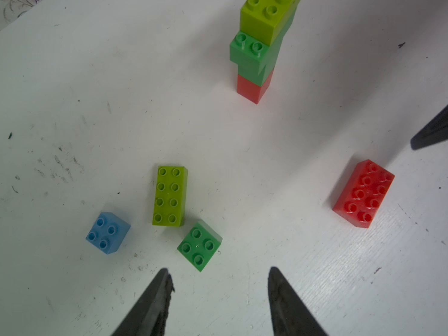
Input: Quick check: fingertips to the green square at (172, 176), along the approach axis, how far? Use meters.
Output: 0.139
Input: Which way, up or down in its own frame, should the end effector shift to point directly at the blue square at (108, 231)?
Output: down
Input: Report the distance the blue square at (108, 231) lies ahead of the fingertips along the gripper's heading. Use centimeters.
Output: 10.4
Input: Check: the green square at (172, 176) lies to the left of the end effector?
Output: yes
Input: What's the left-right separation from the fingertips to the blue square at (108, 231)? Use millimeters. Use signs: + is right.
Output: -123
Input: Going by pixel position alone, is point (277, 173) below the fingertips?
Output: no
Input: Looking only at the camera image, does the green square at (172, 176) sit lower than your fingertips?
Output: no
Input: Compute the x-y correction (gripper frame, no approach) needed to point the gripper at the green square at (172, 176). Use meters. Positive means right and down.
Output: [-0.055, 0.030]
